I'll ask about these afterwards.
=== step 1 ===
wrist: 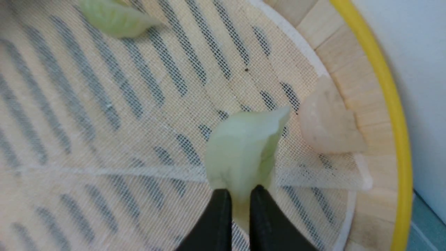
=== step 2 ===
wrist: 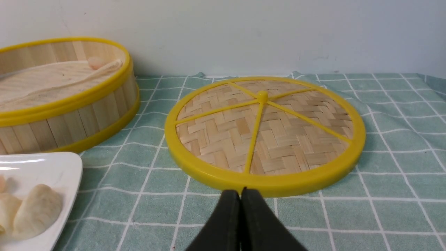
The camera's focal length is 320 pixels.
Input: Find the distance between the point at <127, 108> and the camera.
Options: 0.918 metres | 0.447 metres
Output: 0.447 metres
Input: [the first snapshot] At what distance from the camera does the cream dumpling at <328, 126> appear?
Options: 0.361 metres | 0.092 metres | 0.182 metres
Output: 0.182 metres
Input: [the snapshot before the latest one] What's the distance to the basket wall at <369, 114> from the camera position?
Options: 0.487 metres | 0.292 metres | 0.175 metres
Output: 0.175 metres
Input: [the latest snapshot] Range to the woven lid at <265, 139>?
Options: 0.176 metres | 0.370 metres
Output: 0.370 metres
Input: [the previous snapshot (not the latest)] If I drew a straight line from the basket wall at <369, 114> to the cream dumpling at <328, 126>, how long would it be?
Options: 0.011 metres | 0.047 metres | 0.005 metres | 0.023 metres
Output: 0.023 metres
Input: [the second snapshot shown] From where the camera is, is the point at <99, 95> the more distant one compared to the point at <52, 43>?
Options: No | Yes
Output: No
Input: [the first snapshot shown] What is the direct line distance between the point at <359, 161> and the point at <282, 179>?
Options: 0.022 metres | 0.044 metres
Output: 0.044 metres
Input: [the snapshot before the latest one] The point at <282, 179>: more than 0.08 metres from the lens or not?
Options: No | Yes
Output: Yes
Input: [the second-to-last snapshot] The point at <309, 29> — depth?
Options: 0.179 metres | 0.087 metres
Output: 0.179 metres
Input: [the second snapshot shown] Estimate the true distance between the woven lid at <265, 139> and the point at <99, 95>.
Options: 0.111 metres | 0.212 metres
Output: 0.212 metres
